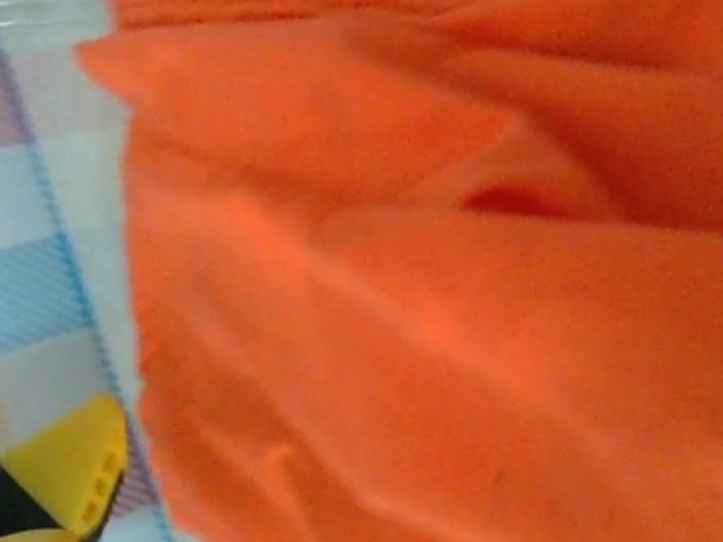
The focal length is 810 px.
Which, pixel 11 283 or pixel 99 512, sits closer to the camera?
pixel 99 512

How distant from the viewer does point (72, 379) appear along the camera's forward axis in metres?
0.753

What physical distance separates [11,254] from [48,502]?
409 millimetres

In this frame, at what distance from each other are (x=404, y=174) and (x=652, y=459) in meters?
0.119

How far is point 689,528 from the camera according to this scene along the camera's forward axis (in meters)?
0.122

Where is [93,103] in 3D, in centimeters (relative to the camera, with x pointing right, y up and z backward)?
(-16.8, 10.6, -52.8)

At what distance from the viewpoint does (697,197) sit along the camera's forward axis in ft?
0.511

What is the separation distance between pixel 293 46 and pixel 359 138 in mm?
45

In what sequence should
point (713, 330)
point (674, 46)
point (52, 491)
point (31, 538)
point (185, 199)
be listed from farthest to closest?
point (52, 491)
point (185, 199)
point (674, 46)
point (713, 330)
point (31, 538)

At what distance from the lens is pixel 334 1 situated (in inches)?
10.58

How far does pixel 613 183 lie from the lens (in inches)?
6.76

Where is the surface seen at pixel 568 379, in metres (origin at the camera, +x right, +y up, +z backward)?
(0.036, -0.019, -0.139)

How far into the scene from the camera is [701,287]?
0.390ft

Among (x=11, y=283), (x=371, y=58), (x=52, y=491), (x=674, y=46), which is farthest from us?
(x=11, y=283)

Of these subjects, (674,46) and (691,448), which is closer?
(691,448)

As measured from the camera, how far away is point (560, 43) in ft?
0.636

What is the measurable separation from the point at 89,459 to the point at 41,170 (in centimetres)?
44.6

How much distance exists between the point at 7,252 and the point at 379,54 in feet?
1.963

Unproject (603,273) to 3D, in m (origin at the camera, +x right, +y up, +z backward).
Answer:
(0.041, 0.000, -0.133)

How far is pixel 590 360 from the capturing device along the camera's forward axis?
0.134m

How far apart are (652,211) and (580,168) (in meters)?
0.019

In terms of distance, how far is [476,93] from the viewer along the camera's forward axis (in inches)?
7.94

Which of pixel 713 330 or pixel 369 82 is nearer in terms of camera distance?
pixel 713 330
